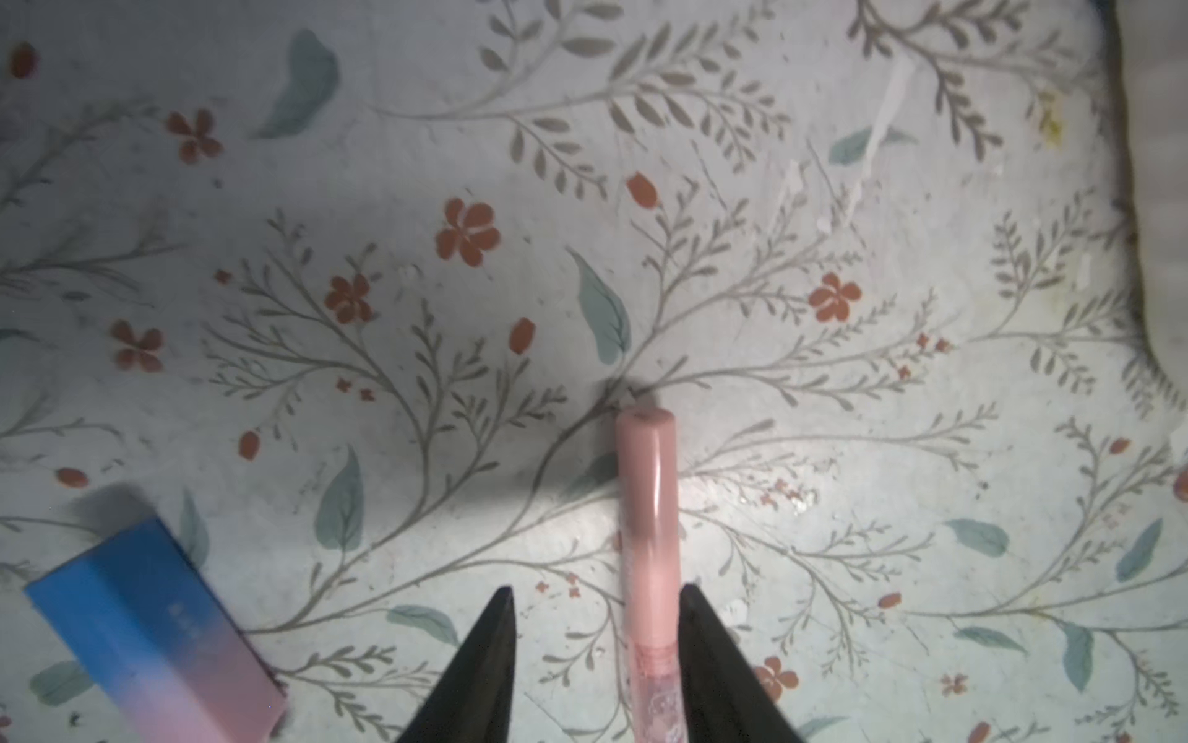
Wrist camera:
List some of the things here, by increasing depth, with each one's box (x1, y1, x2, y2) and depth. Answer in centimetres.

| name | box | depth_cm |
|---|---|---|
| blue and pink box | [26, 518, 285, 743] | 10.4 |
| pink marker | [616, 407, 687, 743] | 11.2 |

